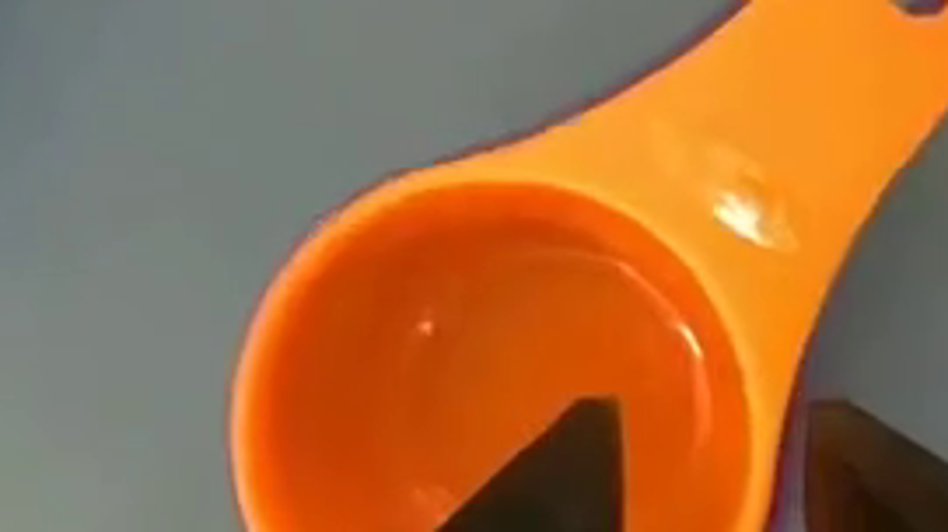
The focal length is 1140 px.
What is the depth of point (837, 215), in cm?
15.4
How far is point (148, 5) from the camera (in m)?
0.234
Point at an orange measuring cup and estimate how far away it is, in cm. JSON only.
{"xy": [397, 376], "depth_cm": 18.8}
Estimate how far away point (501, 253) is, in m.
0.185
